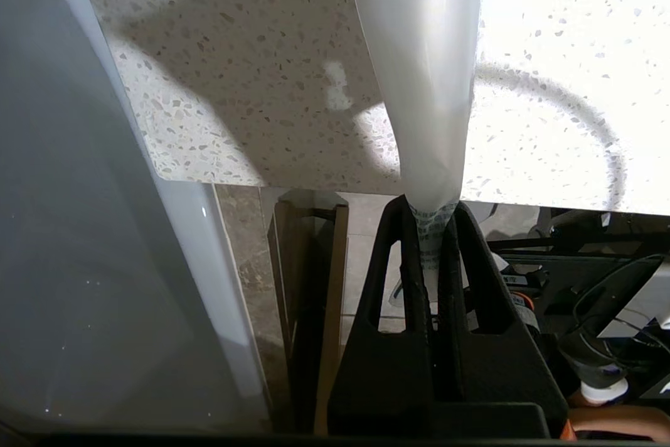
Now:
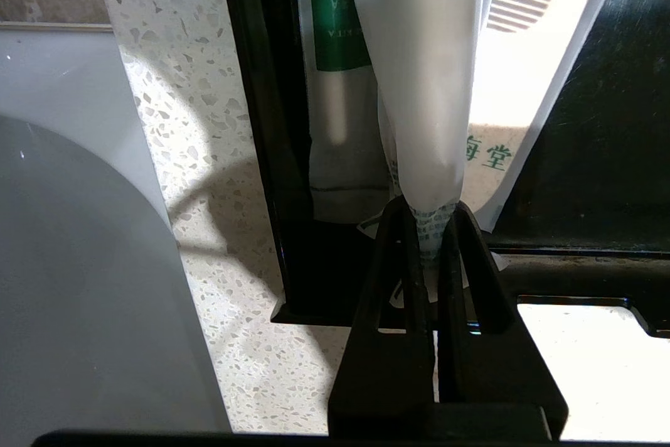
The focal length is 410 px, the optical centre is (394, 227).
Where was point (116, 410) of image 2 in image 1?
[43, 256]
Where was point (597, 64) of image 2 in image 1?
out of view
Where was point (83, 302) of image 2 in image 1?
out of view
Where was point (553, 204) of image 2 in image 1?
out of view
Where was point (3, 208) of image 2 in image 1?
out of view
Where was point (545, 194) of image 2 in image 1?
out of view
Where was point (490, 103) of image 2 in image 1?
out of view
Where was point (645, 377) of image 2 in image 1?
[622, 94]
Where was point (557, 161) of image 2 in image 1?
out of view
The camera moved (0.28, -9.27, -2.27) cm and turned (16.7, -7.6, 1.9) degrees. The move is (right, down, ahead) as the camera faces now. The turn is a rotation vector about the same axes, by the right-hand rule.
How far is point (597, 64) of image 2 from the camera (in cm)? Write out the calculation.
Match in image 1: out of view, so can't triangulate
Depth: about 12.9 cm
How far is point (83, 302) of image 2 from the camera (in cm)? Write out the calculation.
Match in image 1: out of view, so can't triangulate
Depth: about 96.8 cm
